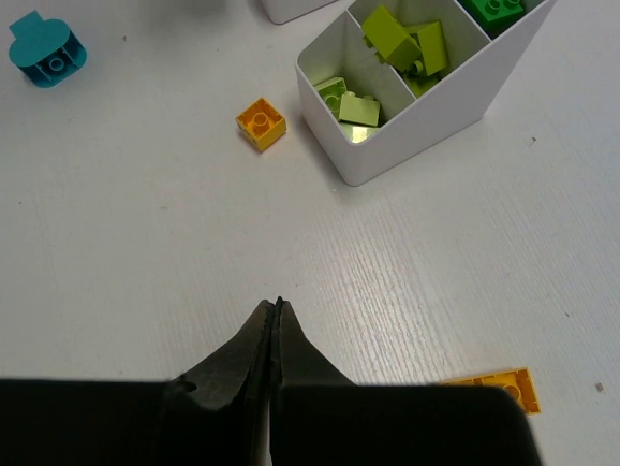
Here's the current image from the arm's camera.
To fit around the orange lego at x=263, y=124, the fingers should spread 36 mm.
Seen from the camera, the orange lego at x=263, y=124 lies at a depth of 376 mm.
